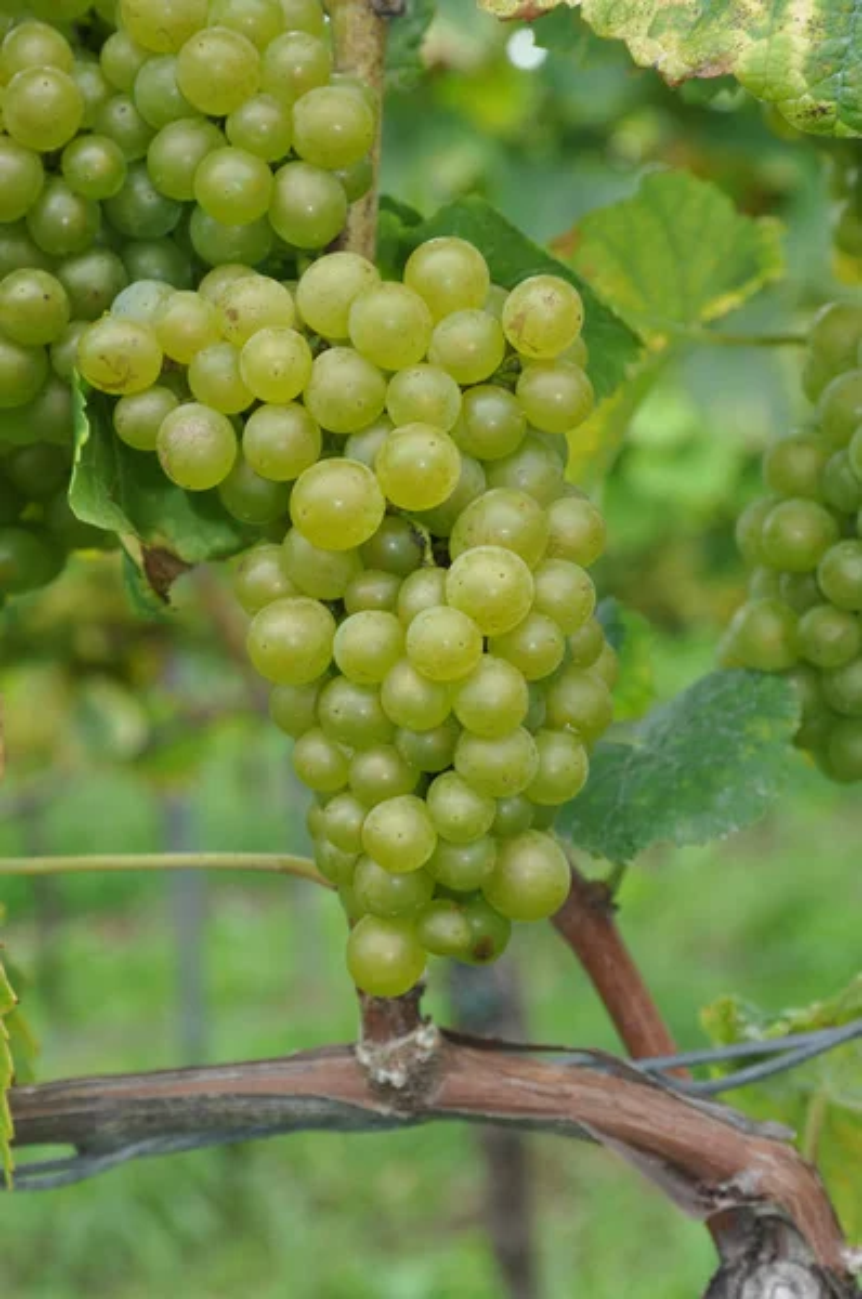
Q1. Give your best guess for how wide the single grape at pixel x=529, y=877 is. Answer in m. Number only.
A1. 0.014

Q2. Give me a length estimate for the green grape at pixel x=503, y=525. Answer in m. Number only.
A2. 0.014

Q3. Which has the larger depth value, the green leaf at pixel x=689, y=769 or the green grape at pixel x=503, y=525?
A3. green leaf

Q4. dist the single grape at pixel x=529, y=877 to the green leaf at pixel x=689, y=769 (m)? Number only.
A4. 0.090

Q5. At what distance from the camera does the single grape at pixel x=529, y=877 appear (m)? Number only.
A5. 0.364

